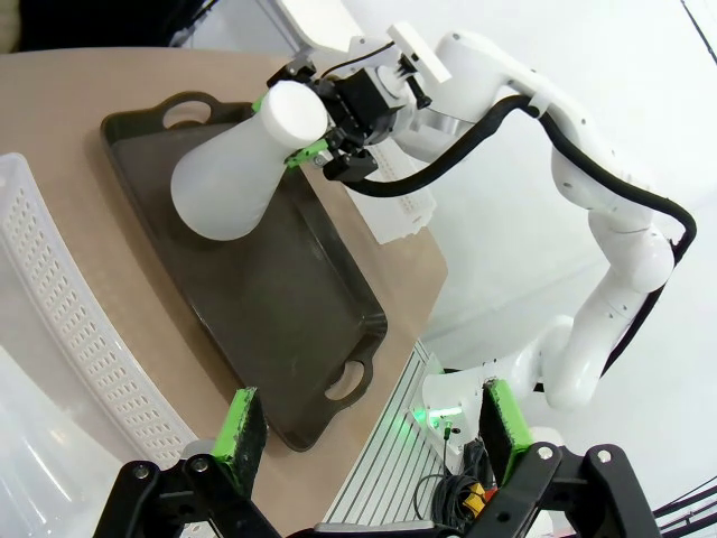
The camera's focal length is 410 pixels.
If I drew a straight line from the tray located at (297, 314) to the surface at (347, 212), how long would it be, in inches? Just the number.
10.4
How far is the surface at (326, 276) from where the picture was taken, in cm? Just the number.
56.6
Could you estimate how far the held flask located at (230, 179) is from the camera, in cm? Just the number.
33.7
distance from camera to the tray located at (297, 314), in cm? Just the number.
48.7
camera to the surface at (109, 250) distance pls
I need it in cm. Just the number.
31.3
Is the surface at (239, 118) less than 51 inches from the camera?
yes
